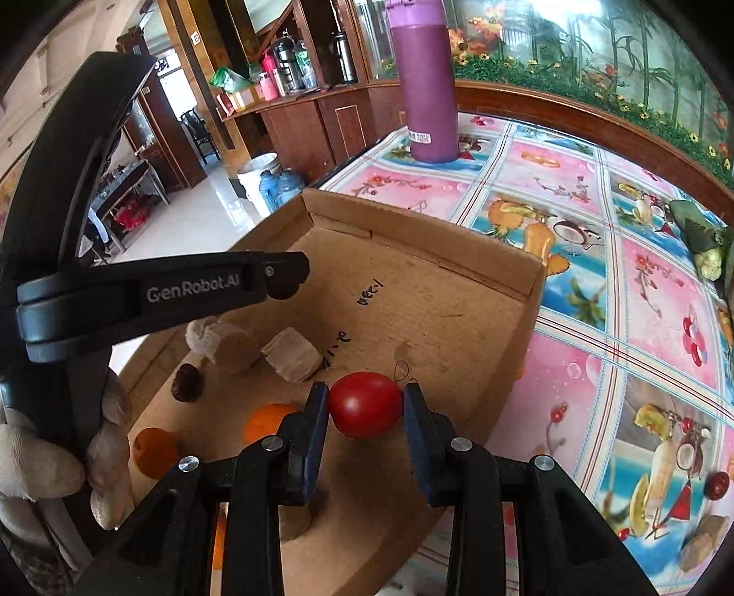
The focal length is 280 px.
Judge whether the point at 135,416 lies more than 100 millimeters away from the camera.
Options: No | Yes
Yes
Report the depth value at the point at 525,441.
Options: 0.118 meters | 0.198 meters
0.118 meters
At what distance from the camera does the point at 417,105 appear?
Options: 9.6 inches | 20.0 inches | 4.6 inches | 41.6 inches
9.6 inches
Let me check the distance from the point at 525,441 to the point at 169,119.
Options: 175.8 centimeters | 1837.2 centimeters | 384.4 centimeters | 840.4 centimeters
384.4 centimeters
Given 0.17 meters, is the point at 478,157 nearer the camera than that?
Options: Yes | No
No
